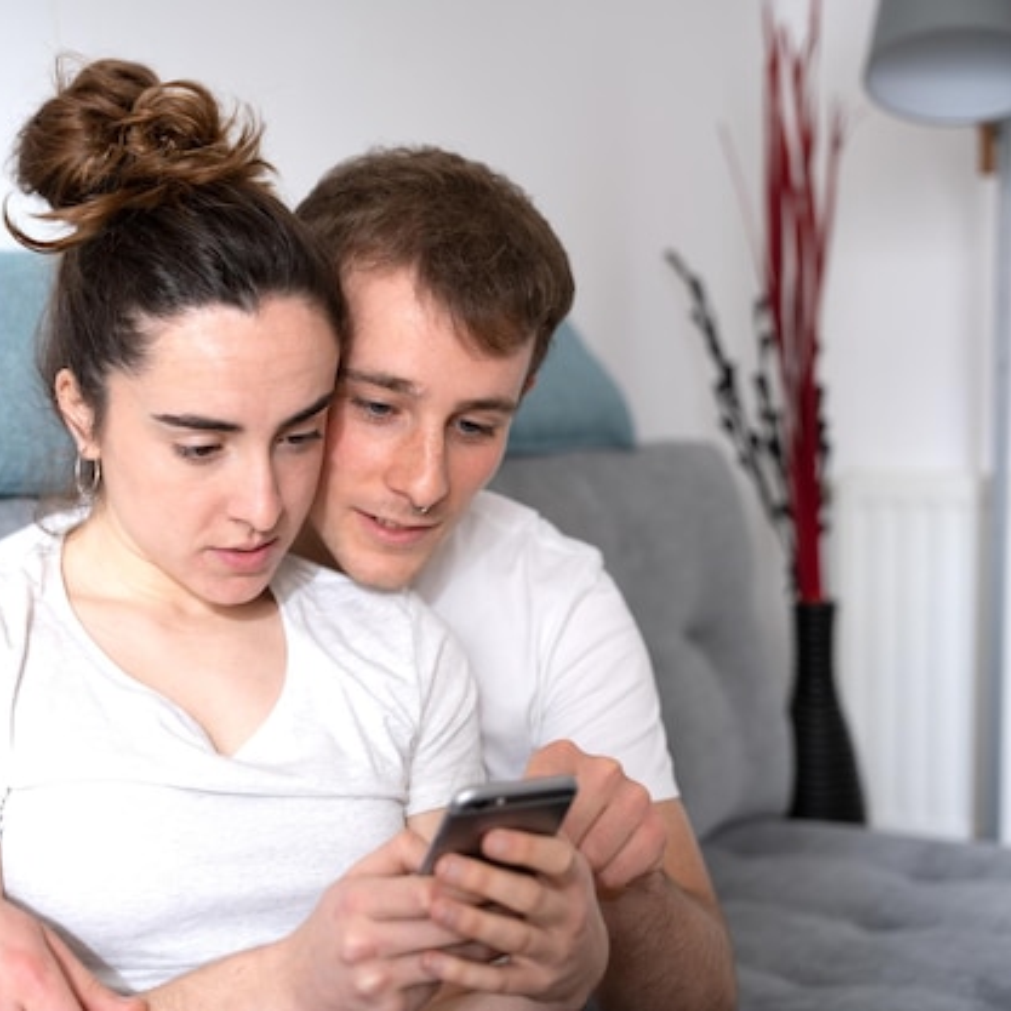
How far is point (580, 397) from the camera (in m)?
2.357
